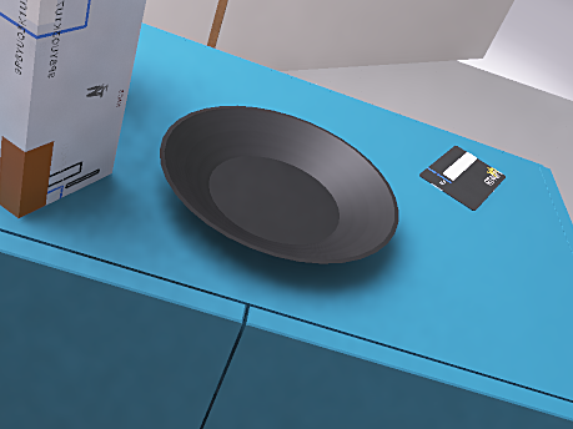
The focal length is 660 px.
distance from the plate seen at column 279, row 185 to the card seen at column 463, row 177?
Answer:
185 millimetres.
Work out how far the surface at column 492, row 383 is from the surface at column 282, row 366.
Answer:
122 millimetres.
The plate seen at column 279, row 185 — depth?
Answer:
455 millimetres.
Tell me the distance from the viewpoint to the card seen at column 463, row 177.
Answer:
555 millimetres.
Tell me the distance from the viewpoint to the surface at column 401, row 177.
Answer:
523 millimetres.
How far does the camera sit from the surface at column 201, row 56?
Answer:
574 millimetres.
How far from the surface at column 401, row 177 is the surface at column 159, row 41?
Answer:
238 millimetres.
